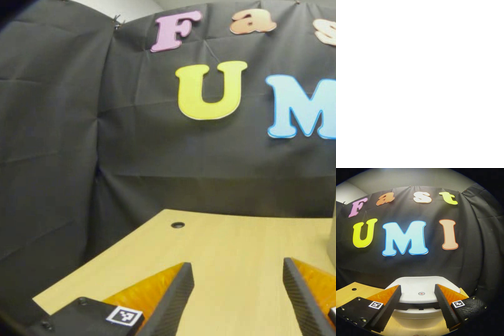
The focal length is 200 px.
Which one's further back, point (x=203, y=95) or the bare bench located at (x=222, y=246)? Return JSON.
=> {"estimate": "point (x=203, y=95)"}
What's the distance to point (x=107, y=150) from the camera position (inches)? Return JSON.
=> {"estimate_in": 42.6}
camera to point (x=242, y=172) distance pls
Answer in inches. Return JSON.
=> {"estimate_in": 31.8}
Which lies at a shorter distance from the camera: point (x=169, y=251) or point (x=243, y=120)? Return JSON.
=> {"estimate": "point (x=169, y=251)"}
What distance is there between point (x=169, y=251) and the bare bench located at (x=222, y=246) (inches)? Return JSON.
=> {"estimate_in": 7.0}
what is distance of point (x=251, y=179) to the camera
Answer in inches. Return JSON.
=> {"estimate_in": 31.3}
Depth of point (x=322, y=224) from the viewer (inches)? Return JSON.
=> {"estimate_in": 23.4}
